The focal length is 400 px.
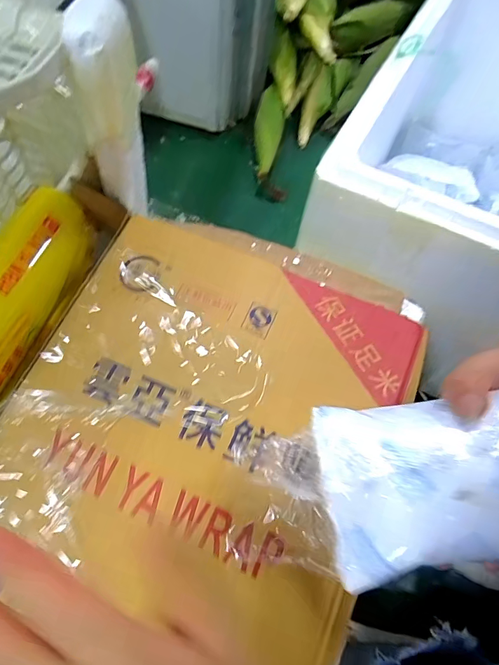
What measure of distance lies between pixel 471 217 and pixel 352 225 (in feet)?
0.372

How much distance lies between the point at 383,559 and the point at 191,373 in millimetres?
206

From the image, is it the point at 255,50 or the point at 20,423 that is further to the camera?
the point at 255,50

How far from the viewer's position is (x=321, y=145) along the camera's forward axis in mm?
1012

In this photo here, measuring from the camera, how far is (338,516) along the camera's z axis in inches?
10.02

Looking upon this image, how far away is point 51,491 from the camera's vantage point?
0.936 ft

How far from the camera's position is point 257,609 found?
9.89 inches

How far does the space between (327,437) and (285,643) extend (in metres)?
0.140

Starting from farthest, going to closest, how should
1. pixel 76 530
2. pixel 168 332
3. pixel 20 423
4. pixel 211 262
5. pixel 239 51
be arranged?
pixel 239 51 → pixel 211 262 → pixel 168 332 → pixel 20 423 → pixel 76 530

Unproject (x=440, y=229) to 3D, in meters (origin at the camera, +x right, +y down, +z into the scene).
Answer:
(0.189, -0.096, 0.476)

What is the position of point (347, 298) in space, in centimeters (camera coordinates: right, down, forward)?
(8.9, -2.6, 42.1)

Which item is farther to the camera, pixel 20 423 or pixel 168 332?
pixel 168 332

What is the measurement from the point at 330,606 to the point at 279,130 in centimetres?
92.6

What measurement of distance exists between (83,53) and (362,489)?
364 mm

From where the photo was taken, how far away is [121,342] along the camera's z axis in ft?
1.194

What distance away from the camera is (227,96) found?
0.958 meters

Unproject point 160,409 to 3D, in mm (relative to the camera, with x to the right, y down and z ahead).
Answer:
(-80, 70, 334)

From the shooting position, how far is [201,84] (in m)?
0.934

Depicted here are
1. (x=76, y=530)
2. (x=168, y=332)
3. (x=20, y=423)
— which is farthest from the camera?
(x=168, y=332)

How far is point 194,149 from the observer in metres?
0.956

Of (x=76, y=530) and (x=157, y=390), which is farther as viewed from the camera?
(x=157, y=390)

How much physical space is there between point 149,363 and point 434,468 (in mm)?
235

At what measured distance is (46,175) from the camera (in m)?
0.503
